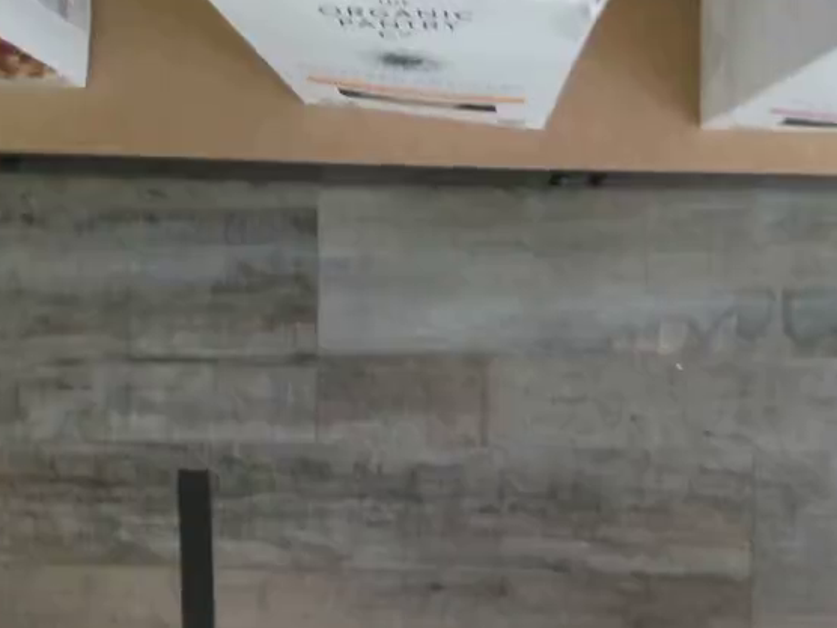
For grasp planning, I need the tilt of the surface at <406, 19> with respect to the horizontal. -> about 86°
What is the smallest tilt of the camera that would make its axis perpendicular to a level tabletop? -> about 4°
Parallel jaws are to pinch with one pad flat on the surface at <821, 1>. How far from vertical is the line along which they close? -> about 90°
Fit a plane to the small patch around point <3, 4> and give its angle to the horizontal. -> about 89°
